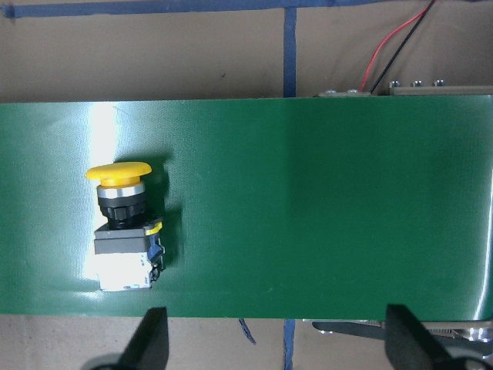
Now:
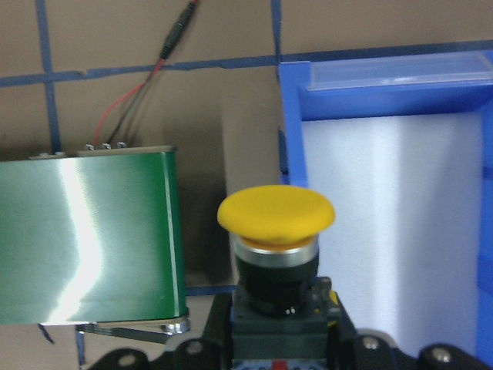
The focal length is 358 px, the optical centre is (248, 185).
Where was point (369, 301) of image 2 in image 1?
out of view
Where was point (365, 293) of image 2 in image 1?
out of view
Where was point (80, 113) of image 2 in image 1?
[327, 51]
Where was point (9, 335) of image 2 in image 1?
[195, 330]
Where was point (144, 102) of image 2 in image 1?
[413, 41]
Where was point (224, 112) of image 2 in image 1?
out of view
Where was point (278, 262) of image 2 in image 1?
out of view
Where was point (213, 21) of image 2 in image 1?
out of view
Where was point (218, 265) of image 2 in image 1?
hidden
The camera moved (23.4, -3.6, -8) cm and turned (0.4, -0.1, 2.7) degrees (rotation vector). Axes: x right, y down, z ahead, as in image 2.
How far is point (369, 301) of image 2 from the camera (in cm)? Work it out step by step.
Match in image 1: out of view, so can't triangulate
Depth by eye: about 35.4 cm
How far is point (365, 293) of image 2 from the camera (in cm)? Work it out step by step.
Match in image 1: out of view, so can't triangulate
Depth by eye: about 35.3 cm
